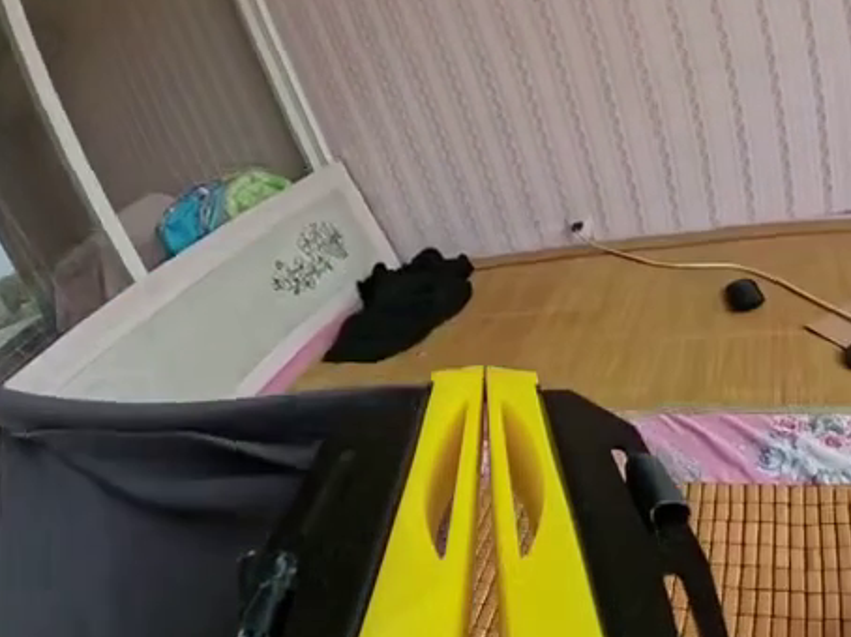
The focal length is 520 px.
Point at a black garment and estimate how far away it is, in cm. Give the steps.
Location: (403, 304)
Endpoints: (325, 361), (459, 255)
Span in pixels = √((459 - 325)² + (361 - 255)²) = 171 px
Actual span ≈ 55.9 cm
Distance = focal length · actual span / span in pixels = 520 · 55.9 / 171 = 170.0 cm
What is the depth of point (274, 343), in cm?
147.5
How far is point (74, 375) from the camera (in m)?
1.010
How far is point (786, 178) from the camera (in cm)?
129.5
